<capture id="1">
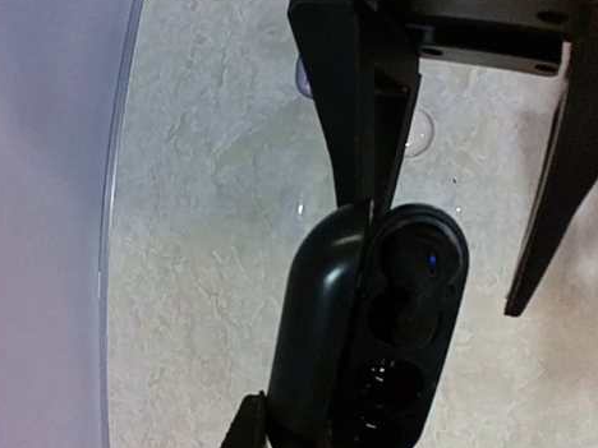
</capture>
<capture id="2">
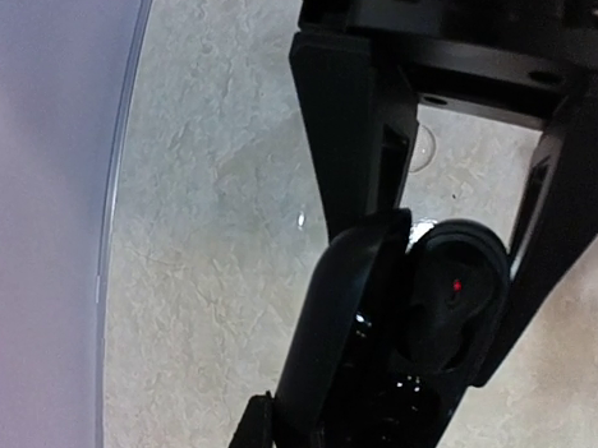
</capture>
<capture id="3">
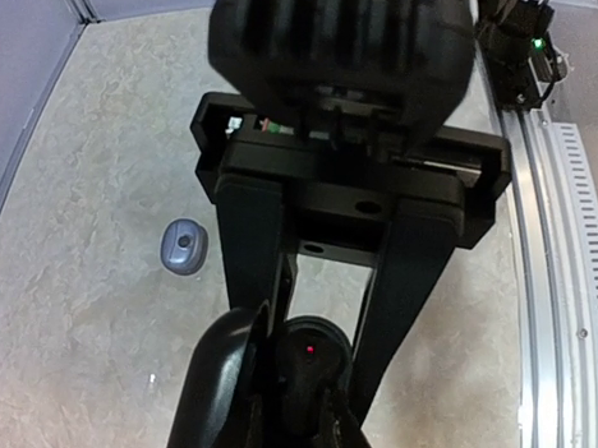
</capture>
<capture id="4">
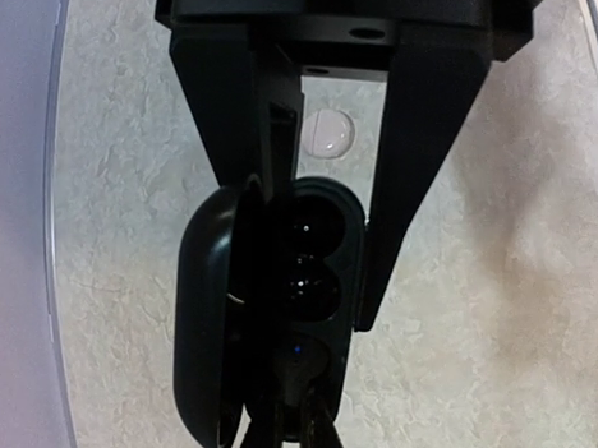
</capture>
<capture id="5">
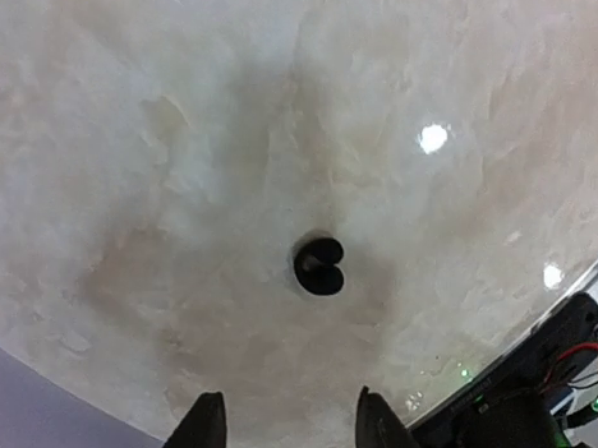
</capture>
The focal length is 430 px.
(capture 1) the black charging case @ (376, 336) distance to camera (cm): 9.5
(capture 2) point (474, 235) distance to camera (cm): 8.6
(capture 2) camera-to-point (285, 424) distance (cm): 8.8
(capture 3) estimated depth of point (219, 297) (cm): 46.7
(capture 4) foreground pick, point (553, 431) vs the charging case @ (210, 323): charging case @ (210, 323)
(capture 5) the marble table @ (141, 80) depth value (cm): 15.7
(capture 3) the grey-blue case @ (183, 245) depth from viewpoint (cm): 47.8
